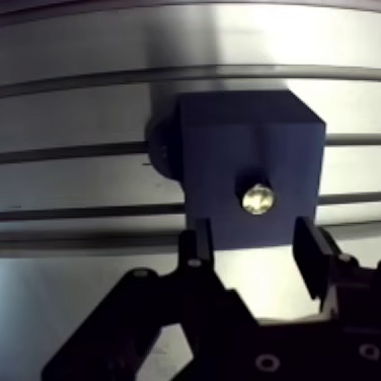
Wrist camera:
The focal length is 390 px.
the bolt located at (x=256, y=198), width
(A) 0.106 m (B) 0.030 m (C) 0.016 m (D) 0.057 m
(C) 0.016 m
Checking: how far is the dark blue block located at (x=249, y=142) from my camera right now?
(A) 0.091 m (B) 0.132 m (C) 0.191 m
(C) 0.191 m
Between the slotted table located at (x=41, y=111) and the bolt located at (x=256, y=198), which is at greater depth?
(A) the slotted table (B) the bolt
(A) the slotted table
